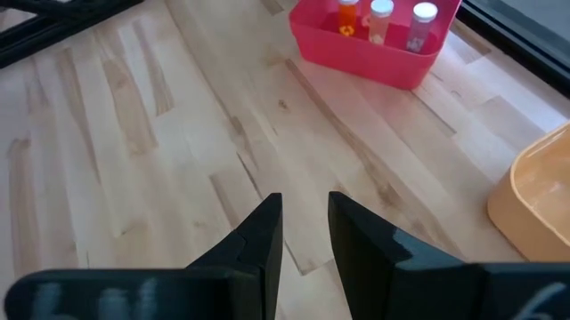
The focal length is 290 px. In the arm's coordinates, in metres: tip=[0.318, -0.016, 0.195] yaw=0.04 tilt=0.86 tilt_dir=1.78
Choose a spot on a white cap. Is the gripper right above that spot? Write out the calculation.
White cap: pixel (430, 12)
Where the gripper would land: (335, 273)
Gap right in the image ≈ 0.133 m
Gap up in the image ≈ 0.270 m
Image right, in the arm's axes = (cos(yaw), sin(yaw)) = (cos(0.04), sin(0.04)) = (0.999, 0.040)
Image up, in the arm's axes = (-sin(yaw), cos(yaw)) = (-0.040, 0.999)
Move = gap right × image right + gap up × image up = 0.133 × (0.999, 0.040) + 0.270 × (-0.040, 0.999) = (0.122, 0.275) m
Goal = tip + move = (0.318, -0.016) + (0.122, 0.275) = (0.440, 0.259) m
Length of the move = √(0.122² + 0.275²) = 0.301 m
Lined up (within 0.02 m)? 0.301 ≥ 0.02, so no
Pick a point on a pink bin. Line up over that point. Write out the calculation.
Pink bin: pixel (385, 63)
Where the gripper would land: (335, 273)
Gap right in the image ≈ 0.078 m
Gap up in the image ≈ 0.225 m
Image right, in the arm's axes = (cos(yaw), sin(yaw)) = (cos(0.04), sin(0.04)) = (0.999, 0.040)
Image up, in the arm's axes = (-sin(yaw), cos(yaw)) = (-0.040, 0.999)
Move = gap right × image right + gap up × image up = 0.078 × (0.999, 0.040) + 0.225 × (-0.040, 0.999) = (0.069, 0.228) m
Goal = tip + move = (0.318, -0.016) + (0.069, 0.228) = (0.387, 0.212) m
Length of the move = √(0.069² + 0.228²) = 0.238 m
Lined up before the move (within 0.02 m)? 0.238 ≥ 0.02, so no
